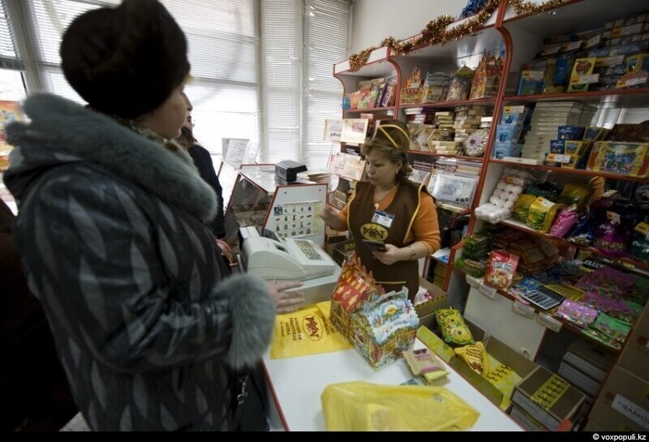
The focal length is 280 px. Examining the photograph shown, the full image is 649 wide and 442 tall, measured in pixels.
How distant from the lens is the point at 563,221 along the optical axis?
1739 mm

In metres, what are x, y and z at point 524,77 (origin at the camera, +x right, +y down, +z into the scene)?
(1.31, -0.94, 1.85)

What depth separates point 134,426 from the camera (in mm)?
673

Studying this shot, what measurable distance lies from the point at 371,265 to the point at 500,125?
1.36 m

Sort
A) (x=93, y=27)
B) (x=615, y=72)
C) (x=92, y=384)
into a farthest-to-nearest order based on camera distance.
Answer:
(x=615, y=72)
(x=92, y=384)
(x=93, y=27)

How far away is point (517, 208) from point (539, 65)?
95 centimetres

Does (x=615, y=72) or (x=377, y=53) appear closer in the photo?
(x=615, y=72)

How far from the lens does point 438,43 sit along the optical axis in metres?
2.17

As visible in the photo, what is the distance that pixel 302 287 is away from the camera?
1.30 m

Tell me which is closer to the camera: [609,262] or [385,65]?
[609,262]

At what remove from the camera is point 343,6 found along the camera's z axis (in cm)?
380

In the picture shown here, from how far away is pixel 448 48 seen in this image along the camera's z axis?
2.31 m

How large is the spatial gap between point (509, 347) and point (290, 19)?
163 inches

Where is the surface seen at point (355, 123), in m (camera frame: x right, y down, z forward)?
(0.36, -1.12, 3.22)

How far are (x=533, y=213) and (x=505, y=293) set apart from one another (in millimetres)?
605

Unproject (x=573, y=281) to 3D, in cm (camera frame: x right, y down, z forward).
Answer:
(179, 44, 202)

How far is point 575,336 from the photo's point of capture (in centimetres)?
203

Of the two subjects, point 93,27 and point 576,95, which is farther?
point 576,95

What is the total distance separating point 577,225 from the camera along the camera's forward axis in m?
1.73

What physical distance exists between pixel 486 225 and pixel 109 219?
98.9 inches

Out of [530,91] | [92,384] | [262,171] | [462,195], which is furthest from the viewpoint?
[262,171]

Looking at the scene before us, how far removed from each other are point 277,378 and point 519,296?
6.02 ft

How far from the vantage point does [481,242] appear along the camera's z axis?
7.39 ft
